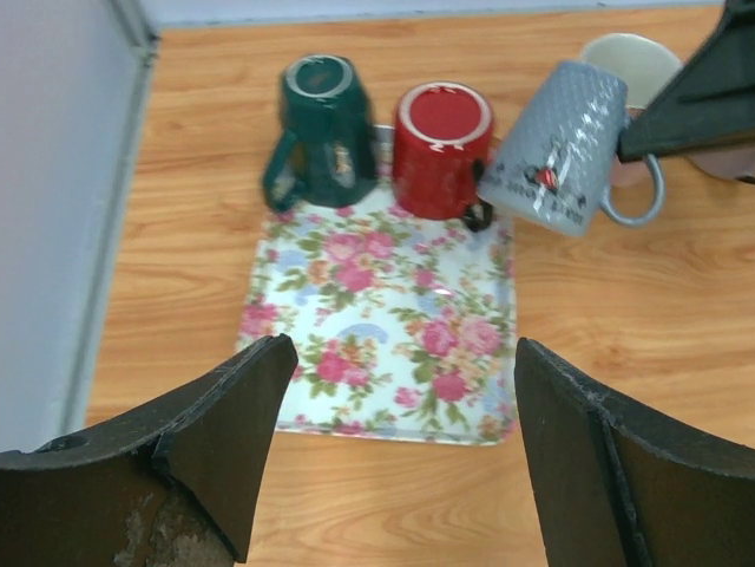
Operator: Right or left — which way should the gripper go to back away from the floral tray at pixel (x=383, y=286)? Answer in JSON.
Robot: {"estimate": "right"}
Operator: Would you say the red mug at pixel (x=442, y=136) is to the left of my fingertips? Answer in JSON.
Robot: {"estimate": false}
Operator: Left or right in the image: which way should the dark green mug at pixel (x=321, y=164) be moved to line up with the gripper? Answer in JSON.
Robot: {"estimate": "right"}
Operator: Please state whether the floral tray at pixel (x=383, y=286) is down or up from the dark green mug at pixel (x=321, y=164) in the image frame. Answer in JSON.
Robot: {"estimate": "down"}
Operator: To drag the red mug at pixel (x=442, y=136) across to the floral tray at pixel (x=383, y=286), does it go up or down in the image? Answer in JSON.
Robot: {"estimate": "down"}
